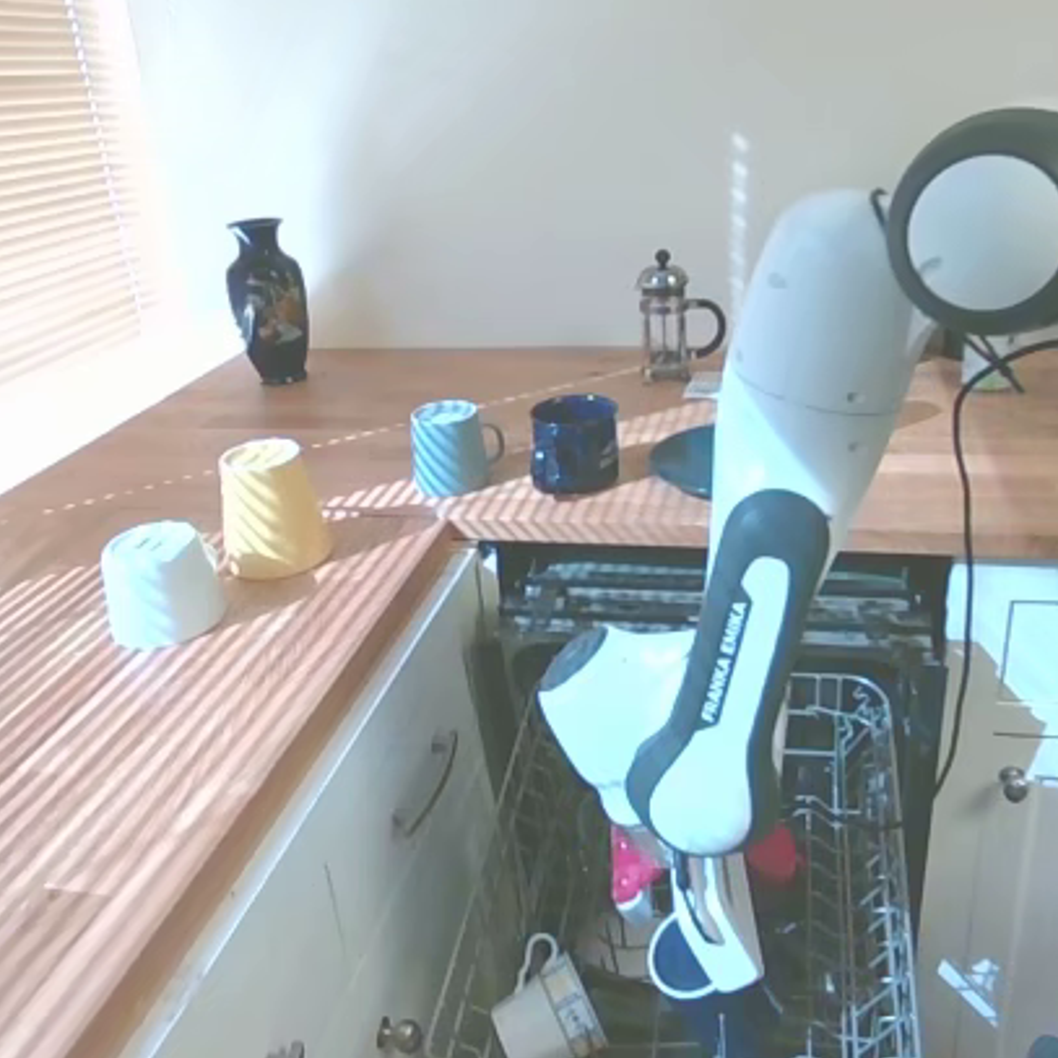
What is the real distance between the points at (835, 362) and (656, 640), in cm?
26.9
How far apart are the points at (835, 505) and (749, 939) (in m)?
0.359
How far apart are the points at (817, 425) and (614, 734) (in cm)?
28.3
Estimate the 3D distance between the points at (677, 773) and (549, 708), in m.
0.139
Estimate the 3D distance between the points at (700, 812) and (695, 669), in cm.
9.2
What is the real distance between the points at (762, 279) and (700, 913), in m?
0.445
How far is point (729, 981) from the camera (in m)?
0.734
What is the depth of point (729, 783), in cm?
63.5
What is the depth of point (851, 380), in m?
0.585
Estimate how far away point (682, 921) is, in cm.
73.3
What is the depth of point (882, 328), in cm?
57.5
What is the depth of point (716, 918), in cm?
72.7
